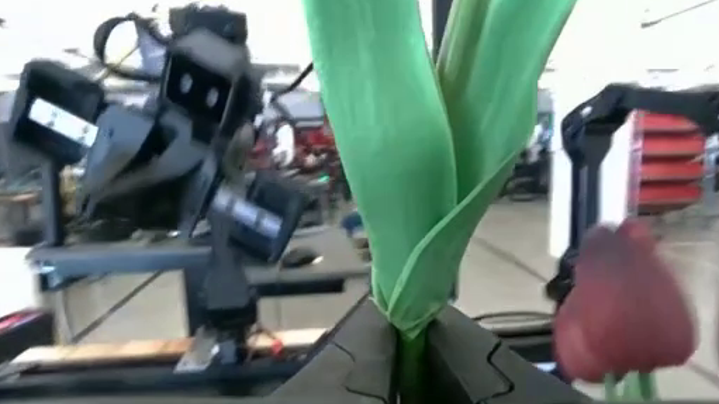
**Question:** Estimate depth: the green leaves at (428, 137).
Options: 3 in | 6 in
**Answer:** 3 in

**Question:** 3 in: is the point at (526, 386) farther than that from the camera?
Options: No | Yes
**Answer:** No

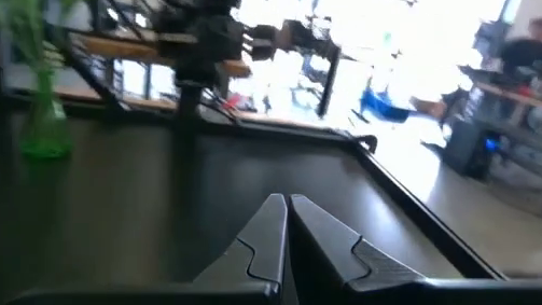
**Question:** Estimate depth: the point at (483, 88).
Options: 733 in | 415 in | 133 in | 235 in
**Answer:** 133 in

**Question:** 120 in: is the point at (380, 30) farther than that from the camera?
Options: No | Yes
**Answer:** Yes

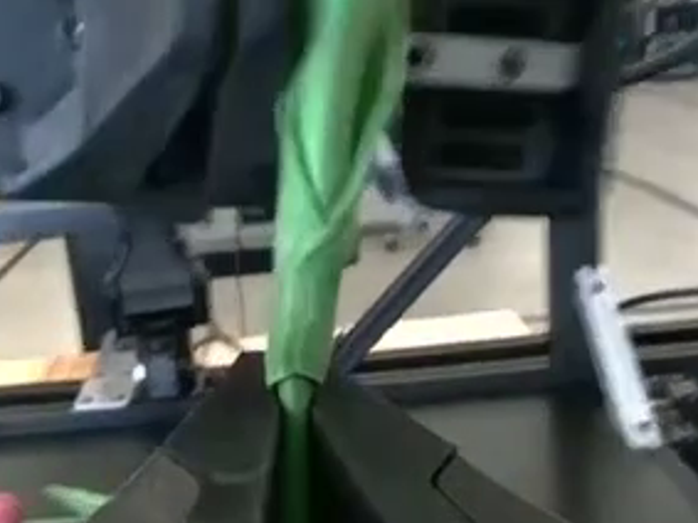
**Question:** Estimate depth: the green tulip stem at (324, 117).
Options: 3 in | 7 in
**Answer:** 3 in

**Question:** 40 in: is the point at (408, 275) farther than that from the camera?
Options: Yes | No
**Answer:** No

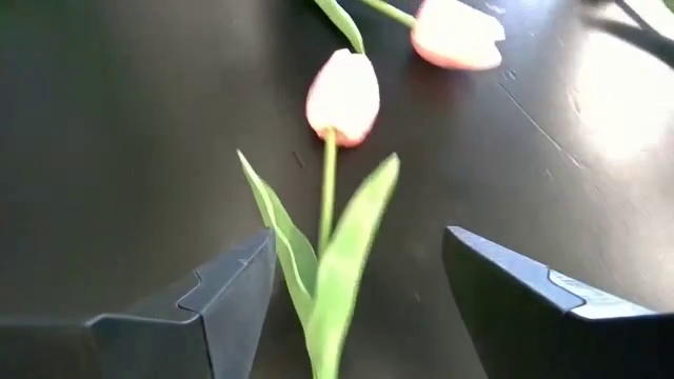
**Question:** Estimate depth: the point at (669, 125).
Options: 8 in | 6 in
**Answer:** 8 in

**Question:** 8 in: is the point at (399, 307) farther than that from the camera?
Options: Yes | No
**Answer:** No

